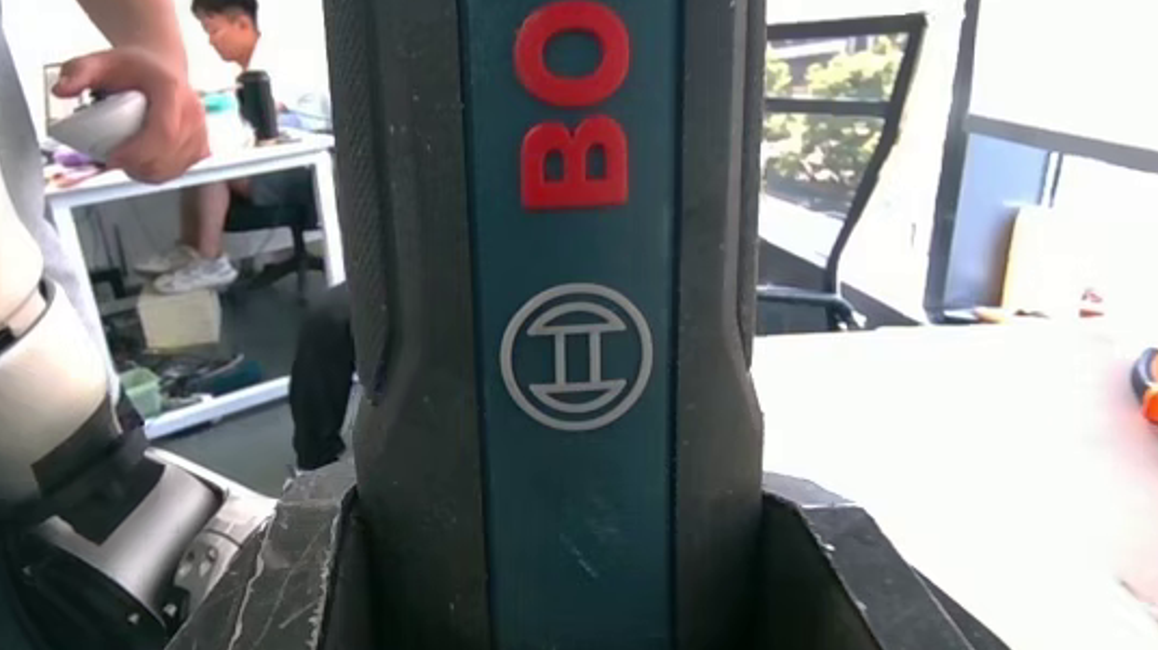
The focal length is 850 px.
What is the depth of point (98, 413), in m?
0.277
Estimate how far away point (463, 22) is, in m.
0.060
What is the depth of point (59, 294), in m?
0.268
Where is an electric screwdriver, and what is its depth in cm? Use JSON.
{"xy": [545, 39], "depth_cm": 6.0}
